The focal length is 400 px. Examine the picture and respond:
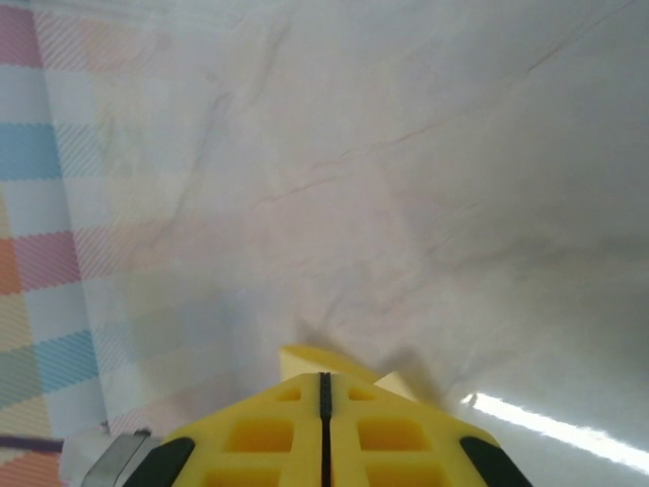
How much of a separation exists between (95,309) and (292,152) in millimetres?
531

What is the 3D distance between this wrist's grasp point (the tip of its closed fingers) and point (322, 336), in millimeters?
79

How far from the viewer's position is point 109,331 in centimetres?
52.1

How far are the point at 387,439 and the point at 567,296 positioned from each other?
5.7cm

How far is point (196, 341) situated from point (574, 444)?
24.3 centimetres

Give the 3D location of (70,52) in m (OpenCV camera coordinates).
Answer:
(-0.274, -0.212, 0.434)

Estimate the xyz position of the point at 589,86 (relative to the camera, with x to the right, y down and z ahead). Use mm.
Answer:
(58, -34, 85)

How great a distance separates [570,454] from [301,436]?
0.08m

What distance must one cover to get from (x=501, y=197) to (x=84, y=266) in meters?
0.62

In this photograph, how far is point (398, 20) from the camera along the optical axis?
11.7 centimetres

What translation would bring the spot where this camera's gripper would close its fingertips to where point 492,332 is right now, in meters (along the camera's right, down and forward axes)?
(0.047, -0.011, 0.018)

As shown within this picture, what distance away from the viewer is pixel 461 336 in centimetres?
11.9

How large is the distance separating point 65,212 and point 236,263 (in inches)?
22.04

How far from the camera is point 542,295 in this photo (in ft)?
0.33

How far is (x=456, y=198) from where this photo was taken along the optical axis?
0.370ft

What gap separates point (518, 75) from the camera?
9.5 cm

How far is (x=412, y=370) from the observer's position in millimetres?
136

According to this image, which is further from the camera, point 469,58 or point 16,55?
point 16,55

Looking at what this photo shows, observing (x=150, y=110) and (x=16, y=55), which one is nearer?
(x=150, y=110)

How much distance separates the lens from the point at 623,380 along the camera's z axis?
0.09 m

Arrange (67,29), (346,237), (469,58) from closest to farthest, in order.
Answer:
1. (469,58)
2. (346,237)
3. (67,29)

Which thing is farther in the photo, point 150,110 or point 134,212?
point 134,212

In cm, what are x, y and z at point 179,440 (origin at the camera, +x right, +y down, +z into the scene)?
(-2.2, 3.1, 6.3)

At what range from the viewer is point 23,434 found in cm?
63.2

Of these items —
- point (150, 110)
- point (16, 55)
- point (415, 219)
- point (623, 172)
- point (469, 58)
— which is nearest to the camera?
point (623, 172)

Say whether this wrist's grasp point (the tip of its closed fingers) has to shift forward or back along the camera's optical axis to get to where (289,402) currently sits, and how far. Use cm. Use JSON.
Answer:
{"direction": "back", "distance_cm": 1.8}

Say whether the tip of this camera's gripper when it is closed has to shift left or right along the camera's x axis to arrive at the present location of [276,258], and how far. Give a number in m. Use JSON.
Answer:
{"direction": "left", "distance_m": 0.022}
